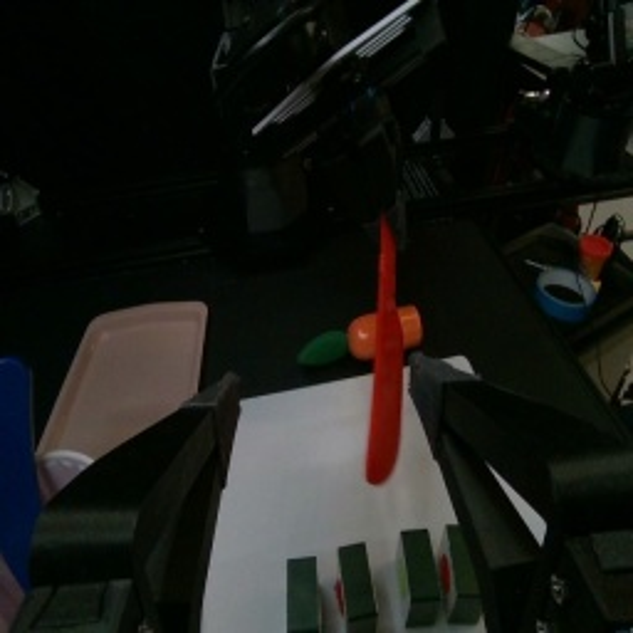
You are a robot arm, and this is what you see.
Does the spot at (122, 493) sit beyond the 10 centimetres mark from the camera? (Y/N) N
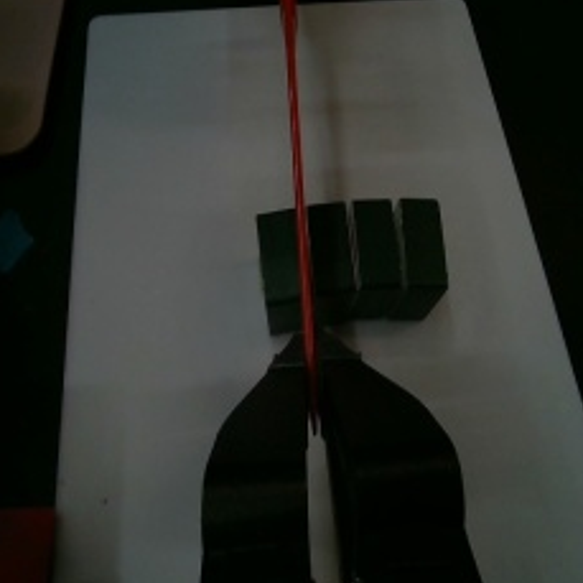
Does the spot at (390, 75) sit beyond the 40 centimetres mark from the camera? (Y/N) N
